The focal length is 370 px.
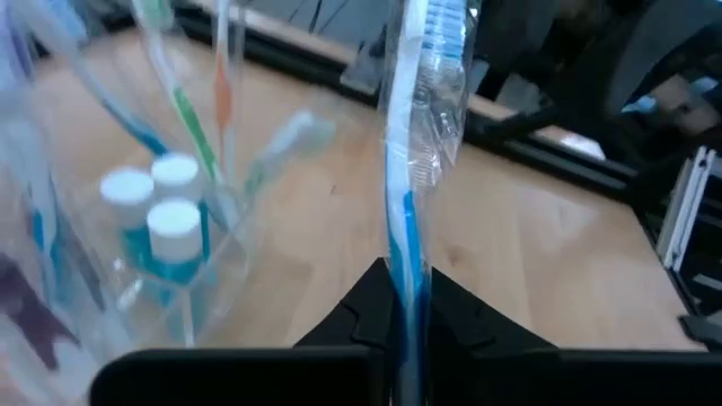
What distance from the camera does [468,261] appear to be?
33.6 cm

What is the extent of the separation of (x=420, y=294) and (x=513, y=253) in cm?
31.0

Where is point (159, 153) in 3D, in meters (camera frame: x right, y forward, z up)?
(-0.116, 0.207, 0.030)

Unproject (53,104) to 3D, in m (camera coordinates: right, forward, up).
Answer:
(-0.285, 0.332, 0.094)

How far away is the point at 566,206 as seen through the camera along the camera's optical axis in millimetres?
451

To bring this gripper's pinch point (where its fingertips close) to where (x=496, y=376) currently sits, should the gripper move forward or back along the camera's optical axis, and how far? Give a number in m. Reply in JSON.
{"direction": "back", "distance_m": 0.061}

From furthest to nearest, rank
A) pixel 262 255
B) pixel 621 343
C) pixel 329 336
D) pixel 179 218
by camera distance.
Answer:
pixel 621 343 → pixel 262 255 → pixel 179 218 → pixel 329 336

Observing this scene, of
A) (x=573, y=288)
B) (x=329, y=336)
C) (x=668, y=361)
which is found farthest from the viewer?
(x=573, y=288)

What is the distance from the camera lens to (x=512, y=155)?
49.2cm

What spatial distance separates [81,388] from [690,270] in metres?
0.706

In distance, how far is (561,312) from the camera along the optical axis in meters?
0.321

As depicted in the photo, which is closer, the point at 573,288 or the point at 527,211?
the point at 573,288

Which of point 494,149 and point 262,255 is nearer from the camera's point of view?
point 262,255

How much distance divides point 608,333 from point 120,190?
1.252 ft

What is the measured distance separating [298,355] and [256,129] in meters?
0.385

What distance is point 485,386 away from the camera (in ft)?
0.172

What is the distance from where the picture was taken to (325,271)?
0.285 m

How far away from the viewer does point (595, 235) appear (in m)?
0.425

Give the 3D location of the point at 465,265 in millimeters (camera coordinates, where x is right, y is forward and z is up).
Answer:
(92, 330, -53)

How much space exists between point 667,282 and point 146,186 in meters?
0.500

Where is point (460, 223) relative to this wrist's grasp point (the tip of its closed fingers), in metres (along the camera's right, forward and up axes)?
(0.088, 0.261, 0.002)

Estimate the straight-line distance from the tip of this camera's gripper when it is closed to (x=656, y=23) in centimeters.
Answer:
11.8

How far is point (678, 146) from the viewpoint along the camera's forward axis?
0.554ft

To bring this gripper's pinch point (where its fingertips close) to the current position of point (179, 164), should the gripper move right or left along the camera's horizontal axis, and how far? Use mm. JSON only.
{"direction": "left", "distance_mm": 106}

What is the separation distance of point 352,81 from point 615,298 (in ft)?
1.279

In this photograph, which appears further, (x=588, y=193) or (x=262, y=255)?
(x=588, y=193)

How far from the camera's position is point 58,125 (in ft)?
1.036
